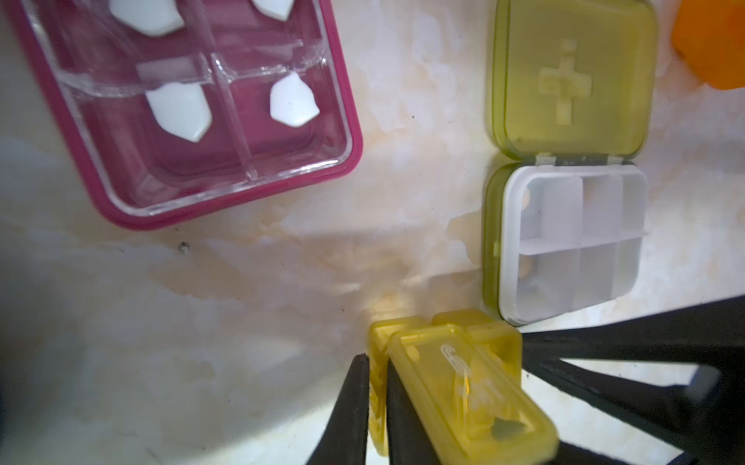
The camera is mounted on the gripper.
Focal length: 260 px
I need to know which of the maroon pillbox and the white insert is closer to the gripper fingertips. Tell me briefly. Answer: Closer one's the maroon pillbox.
